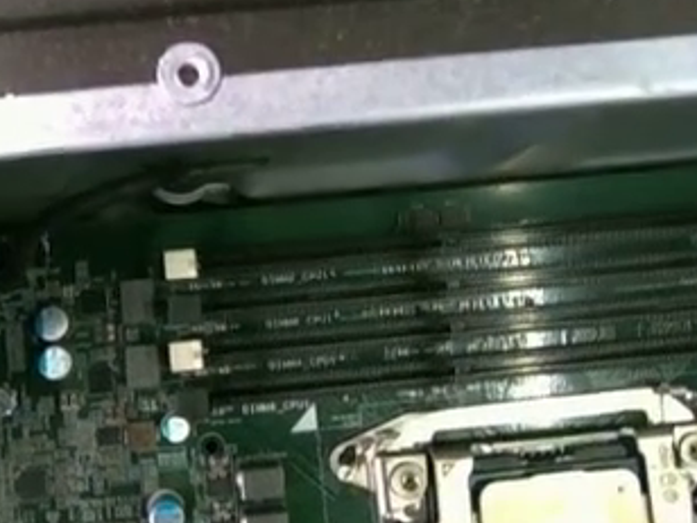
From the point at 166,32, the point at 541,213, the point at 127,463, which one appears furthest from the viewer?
the point at 541,213

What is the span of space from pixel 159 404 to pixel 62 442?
2.5 centimetres

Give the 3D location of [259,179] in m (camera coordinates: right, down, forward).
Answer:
(-0.021, -0.019, 0.211)

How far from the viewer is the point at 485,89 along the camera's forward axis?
74 millimetres

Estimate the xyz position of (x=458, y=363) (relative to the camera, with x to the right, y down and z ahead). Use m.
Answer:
(0.026, 0.024, 0.225)

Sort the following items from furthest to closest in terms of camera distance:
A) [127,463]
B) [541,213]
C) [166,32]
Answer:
[541,213] → [127,463] → [166,32]

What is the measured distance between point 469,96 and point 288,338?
0.149 metres

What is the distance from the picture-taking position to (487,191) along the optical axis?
229 millimetres

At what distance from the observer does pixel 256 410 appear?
217 millimetres

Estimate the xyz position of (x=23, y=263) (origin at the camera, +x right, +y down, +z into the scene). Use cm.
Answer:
(-7.8, 0.1, 20.9)

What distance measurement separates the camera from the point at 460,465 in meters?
0.217

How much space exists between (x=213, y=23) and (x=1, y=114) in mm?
18

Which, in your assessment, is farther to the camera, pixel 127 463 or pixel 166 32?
pixel 127 463

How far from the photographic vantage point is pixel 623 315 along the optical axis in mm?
232

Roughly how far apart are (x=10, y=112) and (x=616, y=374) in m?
0.192

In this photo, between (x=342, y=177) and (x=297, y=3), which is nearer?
(x=297, y=3)

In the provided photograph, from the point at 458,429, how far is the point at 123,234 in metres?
0.093

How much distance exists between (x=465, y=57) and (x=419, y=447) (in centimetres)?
16.0

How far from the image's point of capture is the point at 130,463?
211mm

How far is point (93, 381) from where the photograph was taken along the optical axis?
21.0 cm

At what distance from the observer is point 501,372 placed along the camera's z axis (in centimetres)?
22.6

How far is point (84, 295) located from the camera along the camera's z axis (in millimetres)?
210
